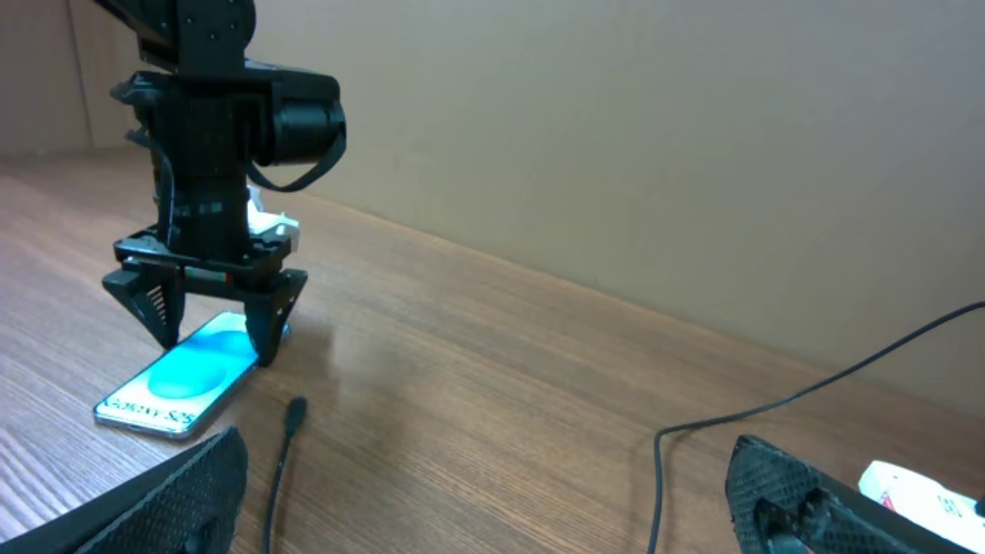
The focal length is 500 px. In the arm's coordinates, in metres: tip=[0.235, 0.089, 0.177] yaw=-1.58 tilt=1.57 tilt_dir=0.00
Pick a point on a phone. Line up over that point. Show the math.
Phone: pixel (165, 400)
Spot straight below the gripper: below the picture
Error right in the picture ≈ -0.199 m
Error up in the picture ≈ 0.203 m
Picture right, in the arm's axes = (cos(yaw), sin(yaw)) = (cos(-1.58), sin(-1.58)) = (-0.009, -1.000)
Picture up, in the arm's axes = (-sin(yaw), cos(yaw)) = (1.000, -0.009)
Move = error right × picture right + error up × picture up = -0.199 × (-0.009, -1.000) + 0.203 × (1.000, -0.009) = (0.205, 0.197) m
Target = tip + move = (0.235, 0.089) + (0.205, 0.197) = (0.440, 0.286) m
Length of the move = √(0.205² + 0.197²) = 0.284 m
Already lined up (within 0.02 m)? 0.284 ≥ 0.02, so no
